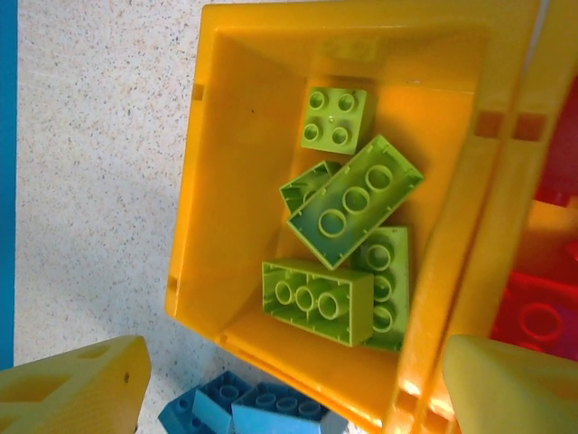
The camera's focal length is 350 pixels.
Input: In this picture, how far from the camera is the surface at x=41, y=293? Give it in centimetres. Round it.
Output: 42 centimetres.
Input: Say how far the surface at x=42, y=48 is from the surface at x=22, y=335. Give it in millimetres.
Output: 352 millimetres.
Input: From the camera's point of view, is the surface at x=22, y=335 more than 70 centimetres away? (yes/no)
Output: No.
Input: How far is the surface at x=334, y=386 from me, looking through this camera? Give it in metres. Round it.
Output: 0.17 metres.
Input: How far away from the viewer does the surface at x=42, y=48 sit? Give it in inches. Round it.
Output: 15 inches.
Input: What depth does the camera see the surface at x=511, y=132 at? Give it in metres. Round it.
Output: 0.09 metres.
